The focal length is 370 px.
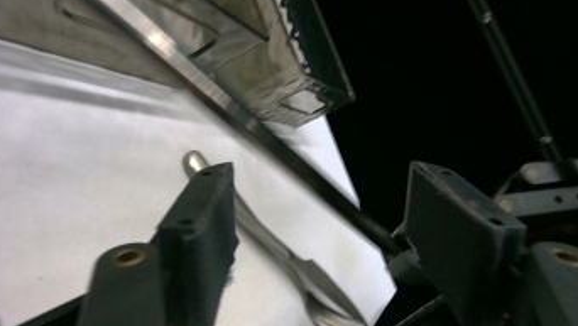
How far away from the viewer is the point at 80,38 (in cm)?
17.6

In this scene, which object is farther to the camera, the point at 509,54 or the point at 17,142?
the point at 509,54

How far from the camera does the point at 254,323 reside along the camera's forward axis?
0.776ft

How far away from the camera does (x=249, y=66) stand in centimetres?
30.1

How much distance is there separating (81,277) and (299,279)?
0.584 ft

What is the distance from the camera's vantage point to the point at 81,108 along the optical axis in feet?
0.61

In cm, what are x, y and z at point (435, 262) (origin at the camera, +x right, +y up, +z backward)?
(3.7, -2.5, -9.1)

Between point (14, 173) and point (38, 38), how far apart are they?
0.06m

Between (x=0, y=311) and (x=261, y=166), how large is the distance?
223 millimetres

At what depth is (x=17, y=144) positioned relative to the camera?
151mm

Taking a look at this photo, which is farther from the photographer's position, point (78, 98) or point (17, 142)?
point (78, 98)

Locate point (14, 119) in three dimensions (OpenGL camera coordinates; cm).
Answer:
(-11.6, 1.9, -15.4)

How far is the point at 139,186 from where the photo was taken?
0.653 feet

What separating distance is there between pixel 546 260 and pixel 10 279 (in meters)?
0.16

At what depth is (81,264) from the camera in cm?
15.5

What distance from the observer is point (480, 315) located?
0.07m

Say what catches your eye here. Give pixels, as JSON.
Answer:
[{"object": "chopstick", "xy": [225, 105]}]
